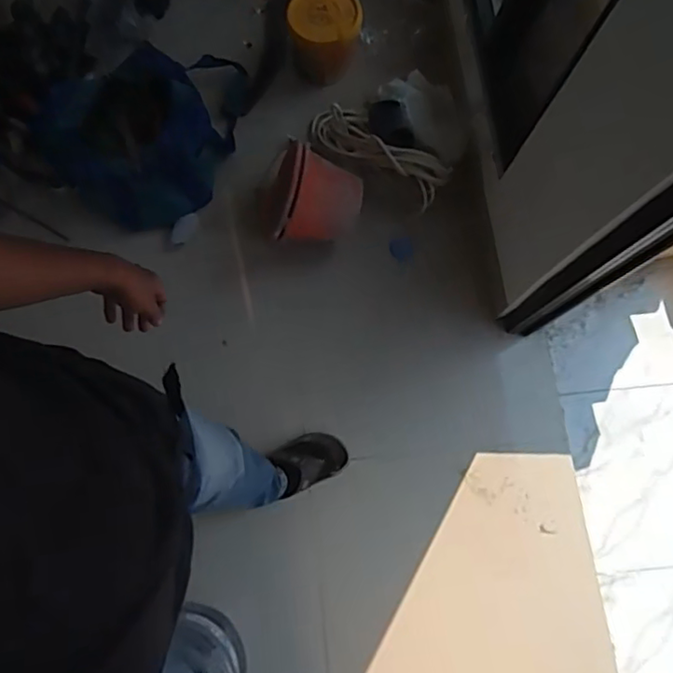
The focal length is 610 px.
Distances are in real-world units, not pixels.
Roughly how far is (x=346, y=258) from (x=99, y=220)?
637 mm

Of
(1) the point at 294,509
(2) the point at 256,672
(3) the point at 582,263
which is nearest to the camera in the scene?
(3) the point at 582,263

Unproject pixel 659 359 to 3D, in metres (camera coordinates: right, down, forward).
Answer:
(0.775, 0.050, 1.548)

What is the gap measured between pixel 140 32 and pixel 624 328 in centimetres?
151.8

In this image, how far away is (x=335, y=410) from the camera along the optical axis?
1.51m

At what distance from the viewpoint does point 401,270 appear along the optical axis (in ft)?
4.99

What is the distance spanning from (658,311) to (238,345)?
1024mm

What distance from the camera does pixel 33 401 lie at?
1.170 ft

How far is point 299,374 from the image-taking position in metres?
1.52

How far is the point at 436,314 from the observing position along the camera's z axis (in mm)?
1523

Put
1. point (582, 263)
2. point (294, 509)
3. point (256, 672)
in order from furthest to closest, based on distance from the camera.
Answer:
point (294, 509)
point (256, 672)
point (582, 263)

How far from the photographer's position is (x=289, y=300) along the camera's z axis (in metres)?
1.52

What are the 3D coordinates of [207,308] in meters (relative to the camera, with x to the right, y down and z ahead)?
(-0.320, -0.071, 1.489)

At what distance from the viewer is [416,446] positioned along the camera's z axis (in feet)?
4.90

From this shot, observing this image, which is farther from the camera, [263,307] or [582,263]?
[263,307]

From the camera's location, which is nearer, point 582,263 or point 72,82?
point 582,263

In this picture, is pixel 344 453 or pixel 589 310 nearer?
pixel 344 453

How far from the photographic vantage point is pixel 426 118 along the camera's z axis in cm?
157.1

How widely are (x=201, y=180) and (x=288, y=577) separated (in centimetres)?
97.0

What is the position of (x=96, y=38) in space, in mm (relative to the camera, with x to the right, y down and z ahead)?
(-665, -826, 1585)

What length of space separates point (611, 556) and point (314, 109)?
4.234 feet

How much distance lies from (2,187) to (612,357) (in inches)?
62.51

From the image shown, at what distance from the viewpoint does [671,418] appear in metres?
1.52
